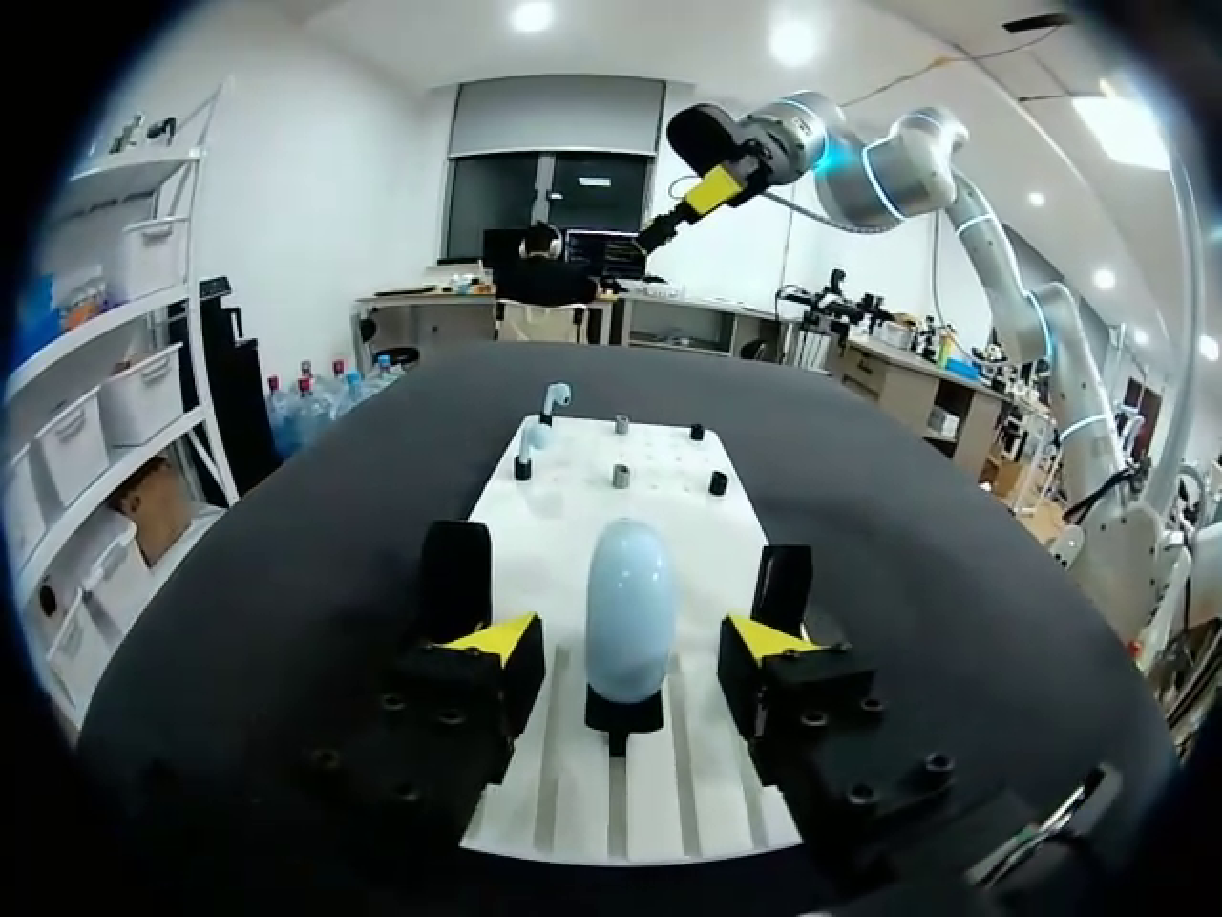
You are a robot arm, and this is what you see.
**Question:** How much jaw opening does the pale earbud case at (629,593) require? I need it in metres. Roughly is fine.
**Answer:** Looks like 0.02 m.

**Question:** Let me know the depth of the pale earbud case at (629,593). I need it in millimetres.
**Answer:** Estimated at 94 mm.

